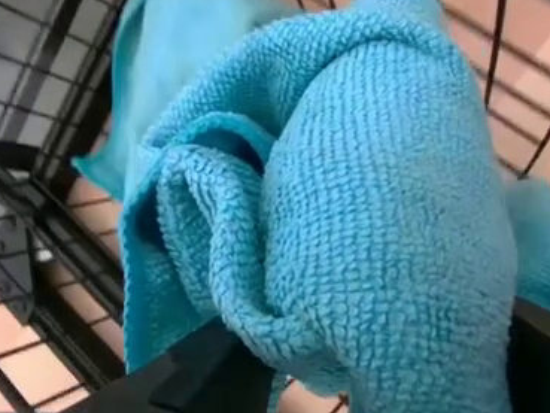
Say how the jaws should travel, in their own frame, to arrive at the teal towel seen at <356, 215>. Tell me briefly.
About 0.6 cm left, 3.2 cm up and 2.4 cm back.
